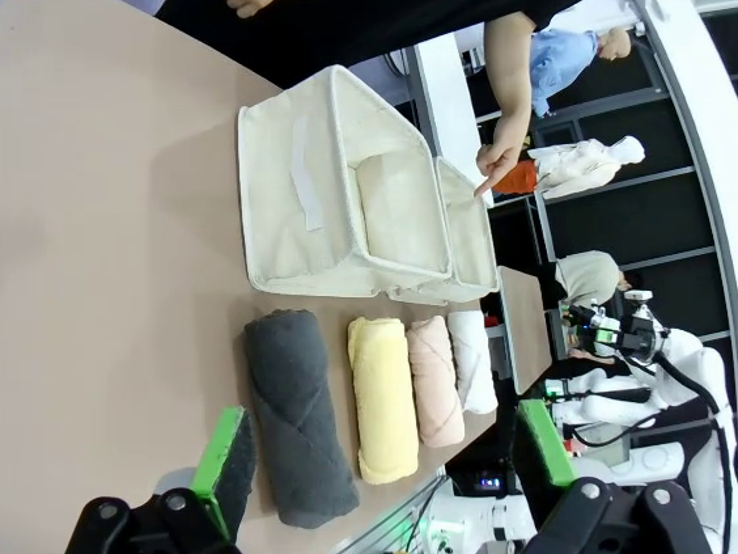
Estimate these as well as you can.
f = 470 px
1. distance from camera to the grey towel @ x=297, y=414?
Around 41.8 cm.
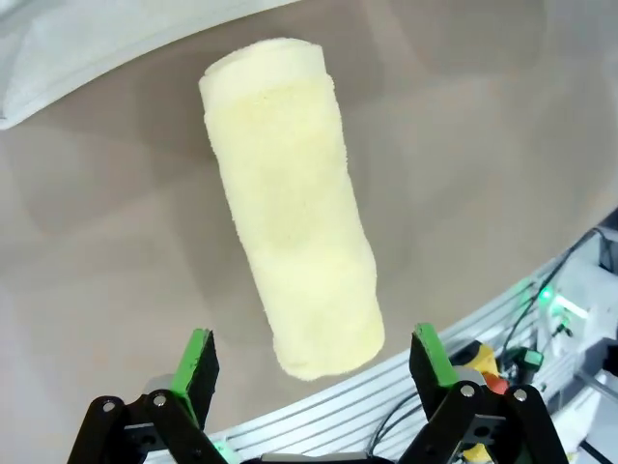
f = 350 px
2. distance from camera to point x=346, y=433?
Around 50.4 cm.
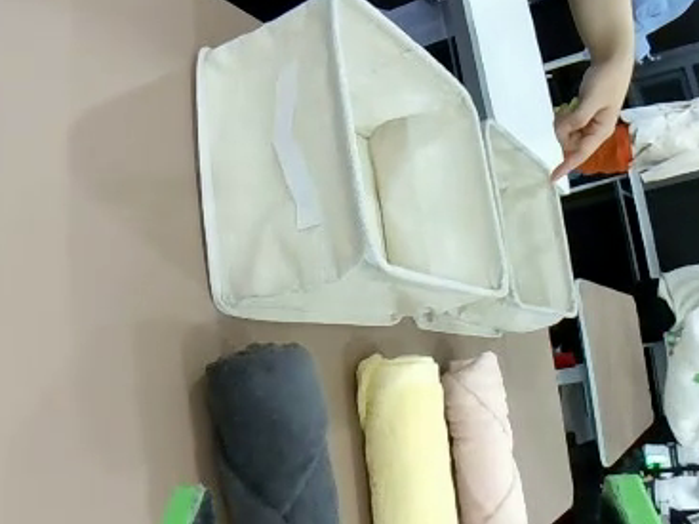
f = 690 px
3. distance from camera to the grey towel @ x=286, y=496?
Around 41.5 cm.
